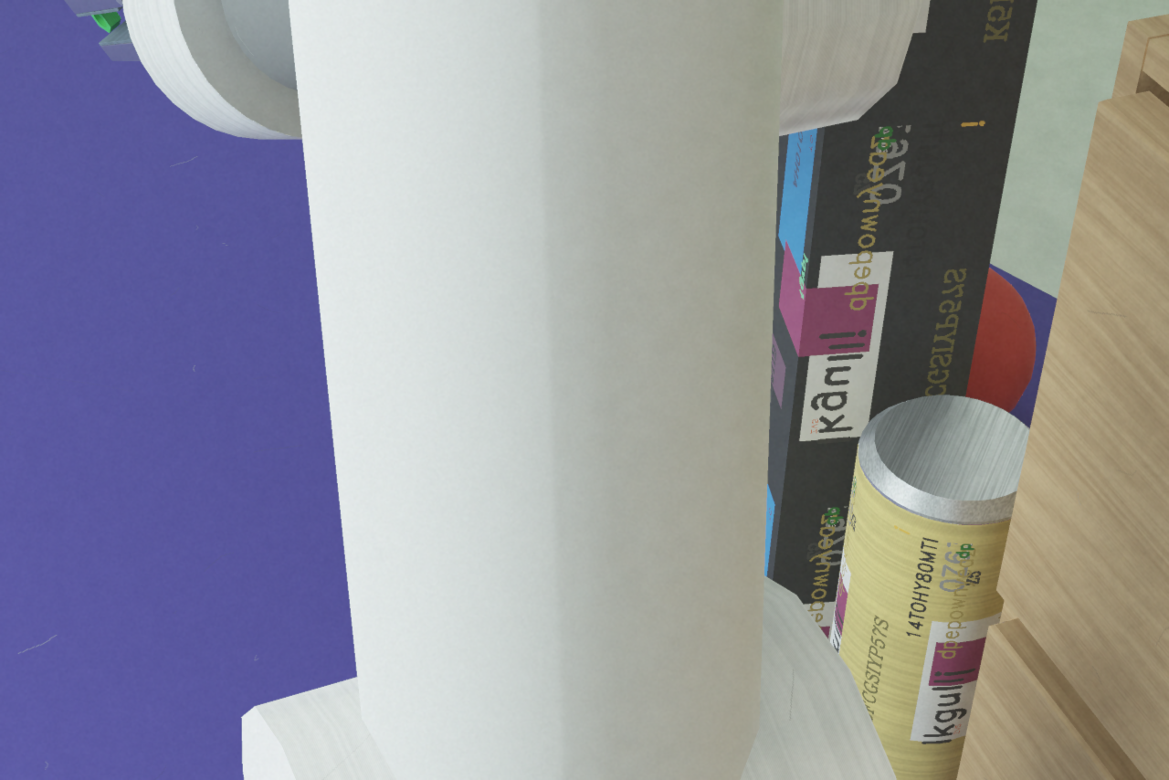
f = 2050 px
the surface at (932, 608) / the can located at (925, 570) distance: 1.4 centimetres
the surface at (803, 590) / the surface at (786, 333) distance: 9.3 centimetres
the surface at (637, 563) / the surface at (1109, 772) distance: 18.1 centimetres
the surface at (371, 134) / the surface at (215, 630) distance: 42.0 centimetres
